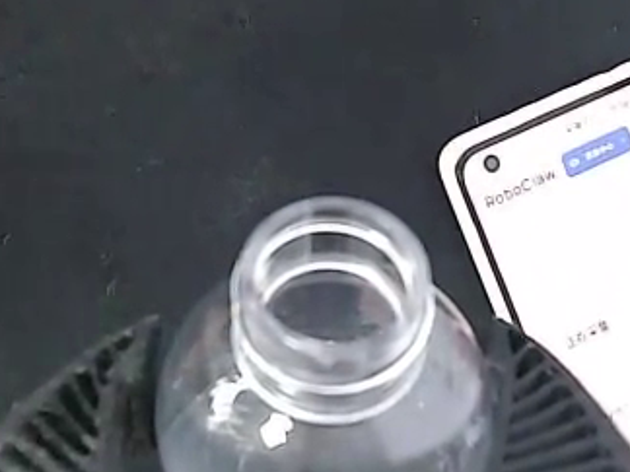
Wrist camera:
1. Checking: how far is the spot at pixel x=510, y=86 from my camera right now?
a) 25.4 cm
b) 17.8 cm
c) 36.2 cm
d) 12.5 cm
a
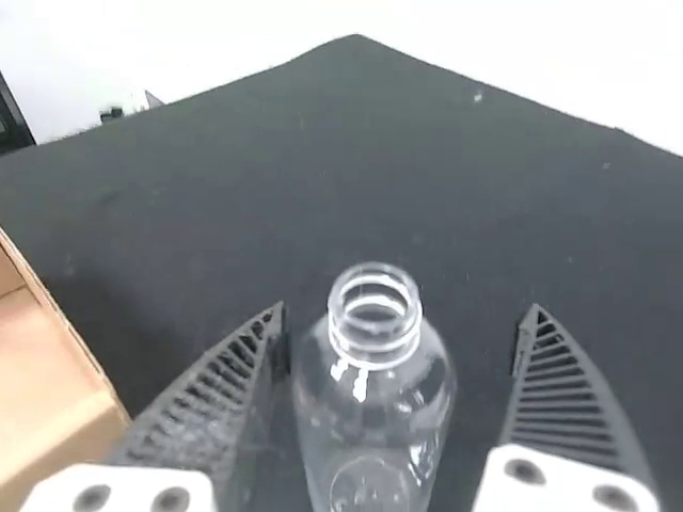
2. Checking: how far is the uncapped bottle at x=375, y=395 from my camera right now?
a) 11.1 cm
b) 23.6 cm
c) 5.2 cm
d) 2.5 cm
a
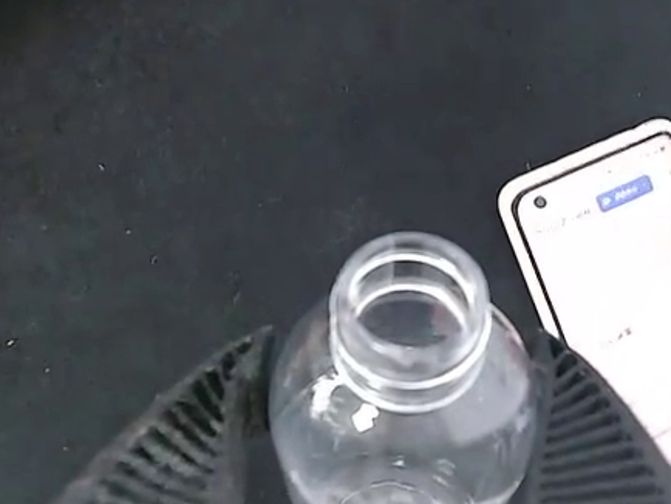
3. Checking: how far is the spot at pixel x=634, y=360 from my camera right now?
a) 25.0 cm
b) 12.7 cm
a
